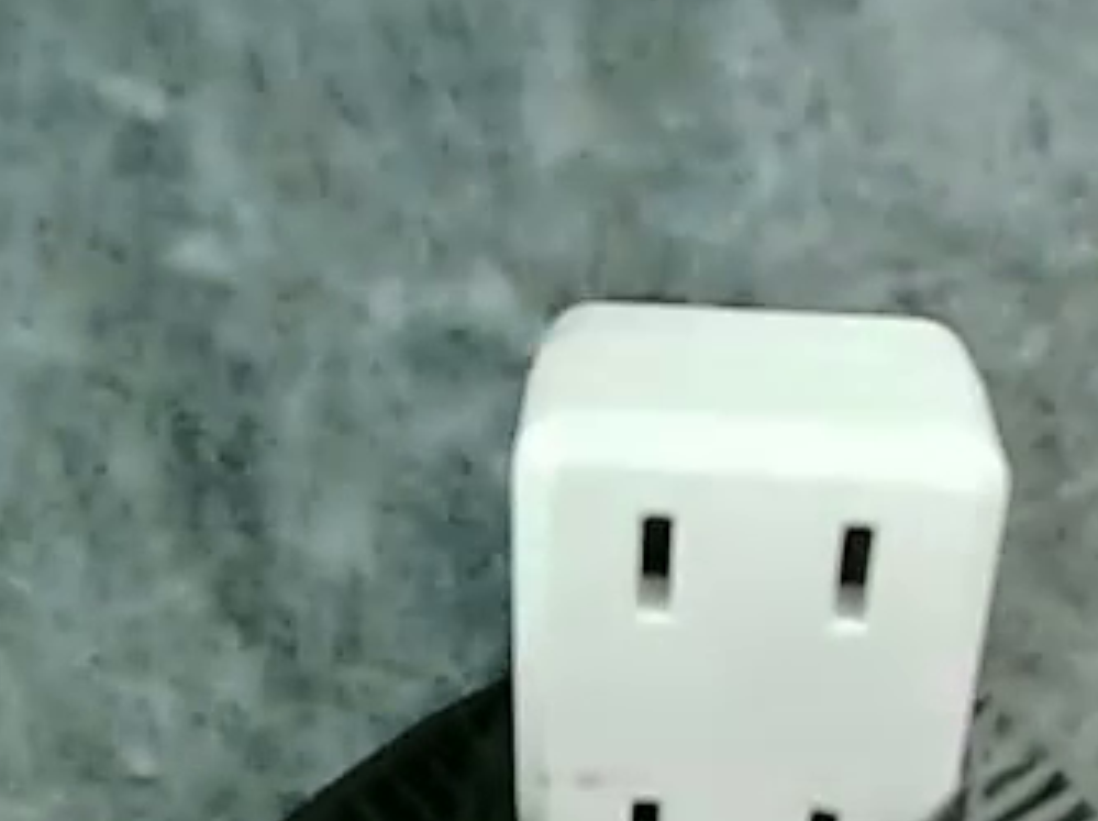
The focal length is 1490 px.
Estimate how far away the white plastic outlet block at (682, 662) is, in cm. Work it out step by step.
True span ≈ 2.9 cm
Opposite edges: (516, 654), (974, 677)
Apparent span = √((974 - 516)² + (677 - 654)²) = 459 px
Depth = focal length × true span / apparent span = 1490 × 2.9 / 459 = 9.4 cm
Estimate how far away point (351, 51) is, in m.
0.099
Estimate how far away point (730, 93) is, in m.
0.097
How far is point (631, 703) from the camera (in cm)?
9.7
